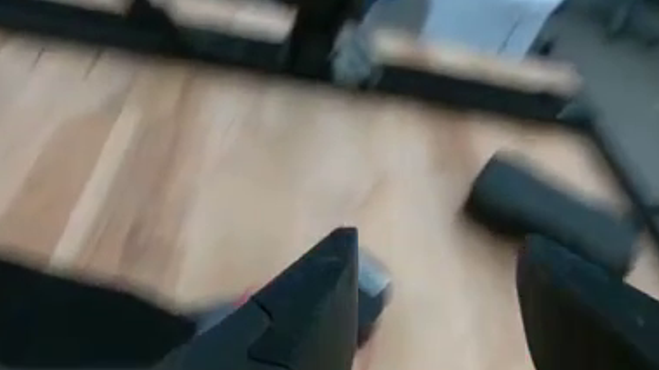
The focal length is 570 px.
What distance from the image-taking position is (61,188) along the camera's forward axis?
0.464 metres

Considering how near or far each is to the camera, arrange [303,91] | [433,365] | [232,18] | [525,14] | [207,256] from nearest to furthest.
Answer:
1. [433,365]
2. [207,256]
3. [303,91]
4. [232,18]
5. [525,14]

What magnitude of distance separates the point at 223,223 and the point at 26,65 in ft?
0.902

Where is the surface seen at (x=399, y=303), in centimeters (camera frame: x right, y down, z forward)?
(5.5, 9.2, 44.1)

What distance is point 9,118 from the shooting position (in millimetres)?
511

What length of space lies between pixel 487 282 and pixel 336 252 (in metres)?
0.409

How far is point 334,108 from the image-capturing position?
626 millimetres

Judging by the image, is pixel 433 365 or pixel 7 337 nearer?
pixel 7 337

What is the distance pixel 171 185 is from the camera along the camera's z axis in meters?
0.490

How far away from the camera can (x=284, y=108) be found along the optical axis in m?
0.605

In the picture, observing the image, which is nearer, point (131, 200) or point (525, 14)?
point (131, 200)

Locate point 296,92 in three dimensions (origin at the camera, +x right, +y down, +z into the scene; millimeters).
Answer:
(-35, -104, 634)

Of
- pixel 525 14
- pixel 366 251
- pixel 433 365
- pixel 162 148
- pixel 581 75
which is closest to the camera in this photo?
pixel 433 365

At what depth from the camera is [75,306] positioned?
0.376 metres

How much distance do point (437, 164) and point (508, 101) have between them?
0.564 feet

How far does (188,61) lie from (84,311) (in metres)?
0.334

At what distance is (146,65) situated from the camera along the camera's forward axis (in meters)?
0.614

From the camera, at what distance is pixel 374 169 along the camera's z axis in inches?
21.97

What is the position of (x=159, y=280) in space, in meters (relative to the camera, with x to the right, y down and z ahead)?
(-0.119, 0.067, 0.416)

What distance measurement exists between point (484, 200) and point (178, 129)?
0.961 feet

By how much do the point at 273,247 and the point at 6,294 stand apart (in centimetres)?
17.9

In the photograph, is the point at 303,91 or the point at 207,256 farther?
the point at 303,91

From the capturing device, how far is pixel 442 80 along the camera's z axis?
693mm
